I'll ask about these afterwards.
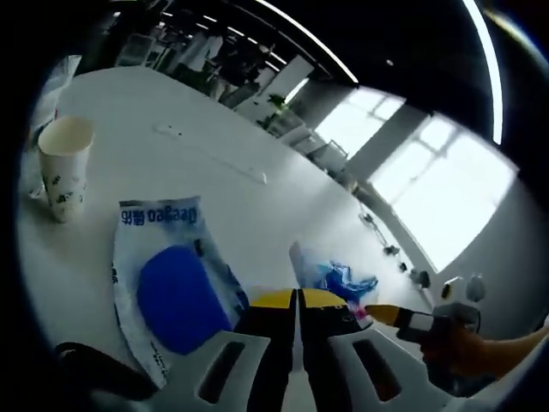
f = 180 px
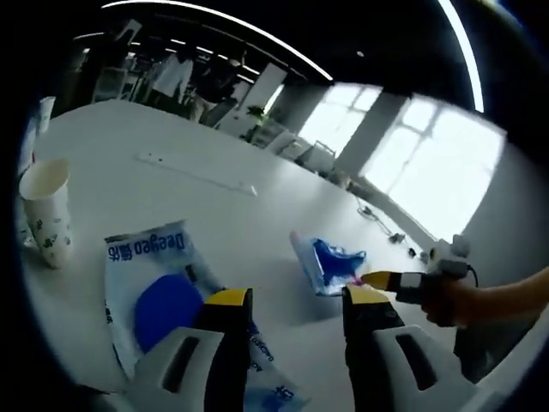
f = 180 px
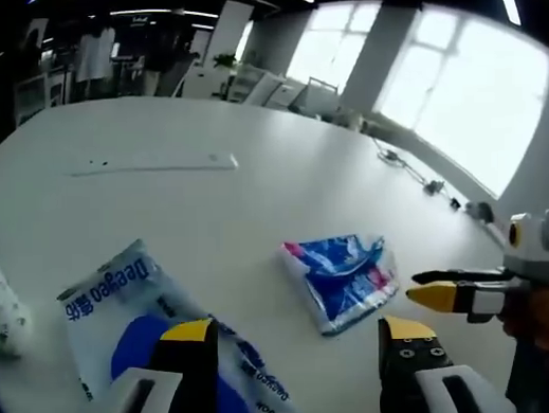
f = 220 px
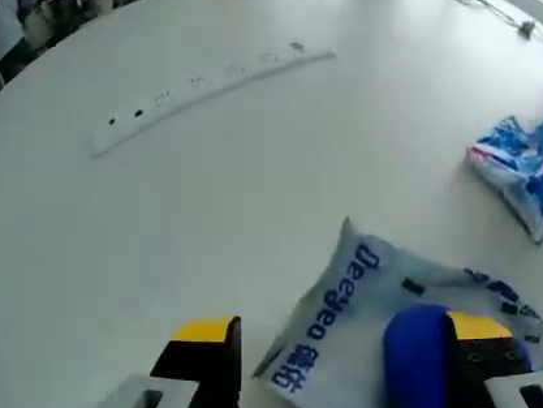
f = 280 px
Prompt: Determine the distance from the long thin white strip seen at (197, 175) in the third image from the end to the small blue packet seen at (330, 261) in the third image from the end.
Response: 12.2in

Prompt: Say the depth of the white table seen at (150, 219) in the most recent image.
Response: 7.5in

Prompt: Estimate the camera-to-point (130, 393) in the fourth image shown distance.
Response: 2.3in

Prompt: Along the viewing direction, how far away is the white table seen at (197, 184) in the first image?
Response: 10.2in

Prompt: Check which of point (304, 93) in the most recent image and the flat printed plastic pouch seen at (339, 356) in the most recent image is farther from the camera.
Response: point (304, 93) in the most recent image

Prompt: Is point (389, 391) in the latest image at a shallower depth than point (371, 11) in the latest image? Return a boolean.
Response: true

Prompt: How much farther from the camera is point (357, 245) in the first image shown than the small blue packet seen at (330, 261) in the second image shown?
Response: 13.4in

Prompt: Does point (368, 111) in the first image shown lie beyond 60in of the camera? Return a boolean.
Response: true

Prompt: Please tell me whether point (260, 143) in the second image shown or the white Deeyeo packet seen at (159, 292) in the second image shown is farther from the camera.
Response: point (260, 143) in the second image shown

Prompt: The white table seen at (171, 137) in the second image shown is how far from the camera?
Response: 17.0in

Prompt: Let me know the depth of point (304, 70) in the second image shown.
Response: 157.5in

